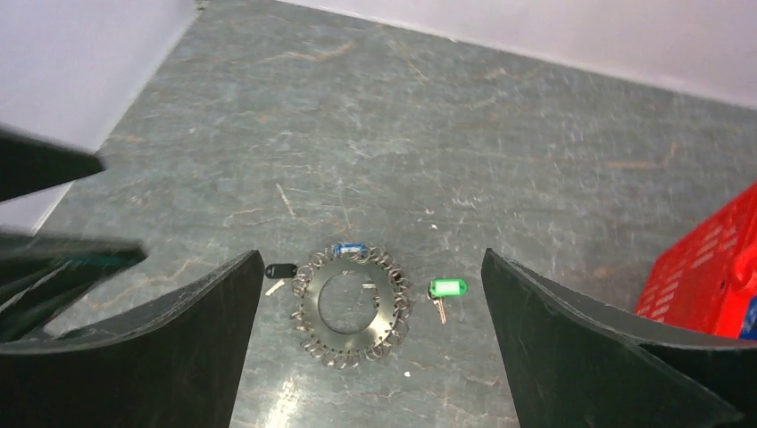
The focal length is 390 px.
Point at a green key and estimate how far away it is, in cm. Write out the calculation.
Location: (450, 287)
Endpoints: (429, 289), (467, 286)
Size in the image = √((467 − 429)² + (289 − 286)²) = 38 px
True size ≈ 5.1 cm
Depth = focal length × true size / size in the image = 390 × 5.1 / 38 = 52.3 cm
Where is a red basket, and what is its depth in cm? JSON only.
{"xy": [700, 290], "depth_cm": 34.2}
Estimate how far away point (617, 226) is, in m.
0.533
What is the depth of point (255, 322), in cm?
53.2
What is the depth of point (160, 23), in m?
0.774
